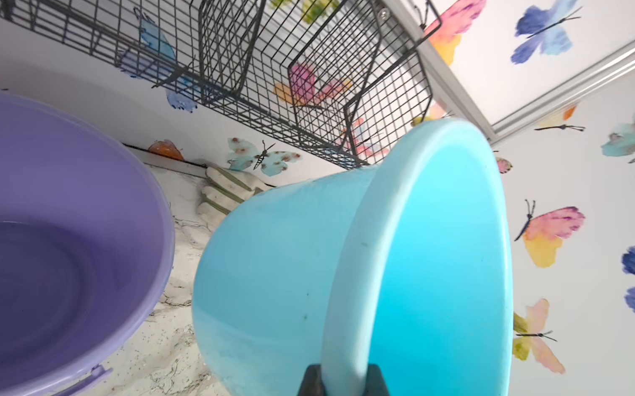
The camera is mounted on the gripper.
Q1. I'd like the distance from the camera to point (158, 363). Answer in cm.
A1. 36.6

Q2. how far away is point (191, 373) from the camera in this shot
Answer in cm.
A2. 38.5

Q3. Of point (428, 56) and point (373, 111), which is a longer way from the camera?
A3. point (373, 111)

Q4. How far is point (431, 392) from where the picture was taken, in cm?
A4. 17.7

Q5. For the log: distance between point (373, 111) and point (431, 392), in cm?
A5. 43.0

